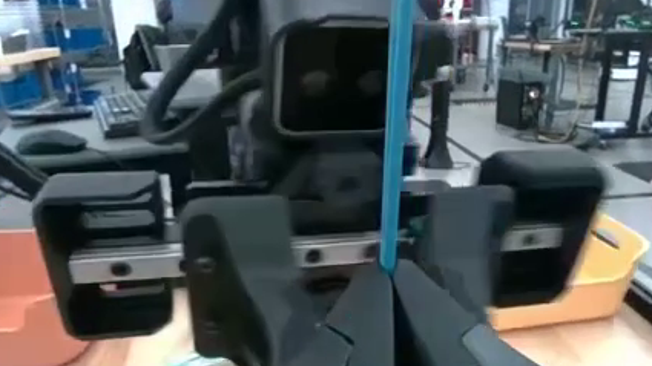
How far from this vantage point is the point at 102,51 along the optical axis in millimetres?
4574

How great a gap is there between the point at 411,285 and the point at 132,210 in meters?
0.096

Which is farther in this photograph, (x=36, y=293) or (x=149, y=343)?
(x=36, y=293)

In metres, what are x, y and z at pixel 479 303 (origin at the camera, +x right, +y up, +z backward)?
(0.043, -0.034, -0.137)

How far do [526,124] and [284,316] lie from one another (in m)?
4.767

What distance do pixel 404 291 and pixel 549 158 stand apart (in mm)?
111

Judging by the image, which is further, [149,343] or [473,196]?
[149,343]

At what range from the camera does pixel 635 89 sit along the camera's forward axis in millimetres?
4096

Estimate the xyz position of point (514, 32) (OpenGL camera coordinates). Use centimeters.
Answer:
(182.3, 144.7, -481.2)

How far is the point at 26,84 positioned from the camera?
3496mm

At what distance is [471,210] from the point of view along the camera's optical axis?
0.502ft

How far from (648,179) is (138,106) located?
11.221 ft

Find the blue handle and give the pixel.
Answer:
(391,228)

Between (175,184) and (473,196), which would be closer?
(473,196)

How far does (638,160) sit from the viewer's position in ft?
12.203

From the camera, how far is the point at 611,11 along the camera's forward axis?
13.615ft

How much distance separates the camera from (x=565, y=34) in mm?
4537

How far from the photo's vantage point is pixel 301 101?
0.525 feet
